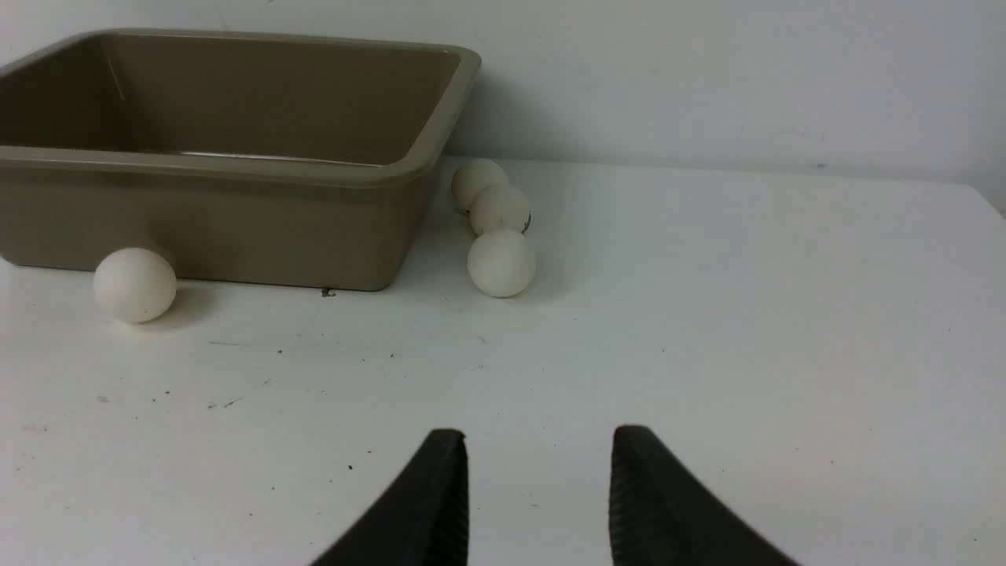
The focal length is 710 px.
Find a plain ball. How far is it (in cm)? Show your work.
Location: (480, 174)
Opposite edges: (453, 197), (496, 164)
Size in pixels = √((496 − 453)² + (197 − 164)²) = 54 px
Actual size ≈ 3.7 cm
Depth = focal length × actual size ÷ size in pixels = 710 × 3.7 ÷ 54 = 48.6 cm
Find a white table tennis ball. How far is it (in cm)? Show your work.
Location: (134, 273)
Opposite edges: (134, 248), (134, 322)
Size in pixels = 322 − 248 = 74 px
Actual size ≈ 4.0 cm
Depth = focal length × actual size ÷ size in pixels = 710 × 4.0 ÷ 74 = 38.4 cm
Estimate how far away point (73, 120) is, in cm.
51.6
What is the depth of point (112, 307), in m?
0.381
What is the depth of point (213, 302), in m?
0.416
